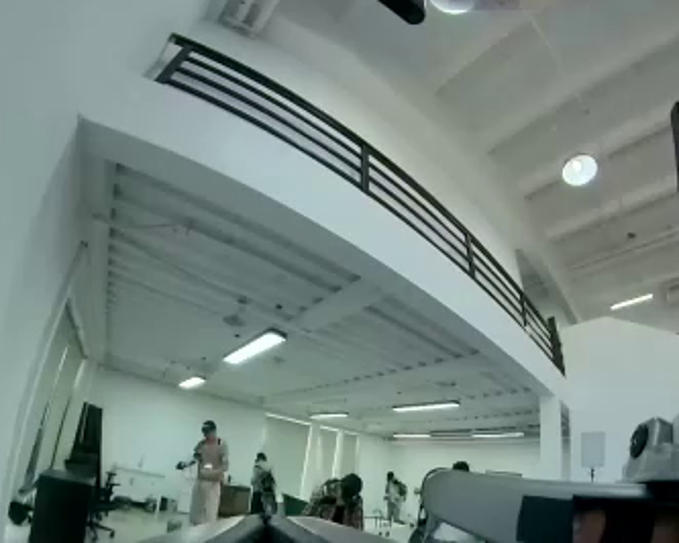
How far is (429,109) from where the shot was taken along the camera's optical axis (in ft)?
11.795

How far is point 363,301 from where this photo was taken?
2431mm

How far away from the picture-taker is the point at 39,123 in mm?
742

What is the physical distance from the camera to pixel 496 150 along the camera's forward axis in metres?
3.992

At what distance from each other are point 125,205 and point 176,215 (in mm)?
362

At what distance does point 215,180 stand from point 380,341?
2576mm

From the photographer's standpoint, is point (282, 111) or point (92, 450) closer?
point (282, 111)

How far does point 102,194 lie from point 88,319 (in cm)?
228.6

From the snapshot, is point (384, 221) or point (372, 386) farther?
point (372, 386)

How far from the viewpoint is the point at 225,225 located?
204.3 centimetres

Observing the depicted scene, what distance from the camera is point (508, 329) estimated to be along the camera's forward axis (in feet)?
9.844

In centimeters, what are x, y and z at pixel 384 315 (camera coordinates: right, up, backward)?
(42.8, -40.0, -296.7)

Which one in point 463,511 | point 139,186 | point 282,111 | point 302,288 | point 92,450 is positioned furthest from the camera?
point 92,450

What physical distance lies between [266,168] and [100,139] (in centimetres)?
79.1

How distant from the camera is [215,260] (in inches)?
92.19

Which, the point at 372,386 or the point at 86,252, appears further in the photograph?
the point at 372,386

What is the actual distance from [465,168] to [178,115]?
12.132 ft

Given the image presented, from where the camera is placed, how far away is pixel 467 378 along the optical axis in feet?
13.698

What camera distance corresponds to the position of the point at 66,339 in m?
2.567

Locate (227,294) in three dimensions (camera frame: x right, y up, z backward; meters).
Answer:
(-1.033, -0.187, -2.767)

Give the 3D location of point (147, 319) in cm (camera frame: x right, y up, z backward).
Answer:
(-230.5, -47.8, -325.8)

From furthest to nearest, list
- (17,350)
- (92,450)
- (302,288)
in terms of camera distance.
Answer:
(92,450)
(302,288)
(17,350)

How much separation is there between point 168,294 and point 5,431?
2012 millimetres
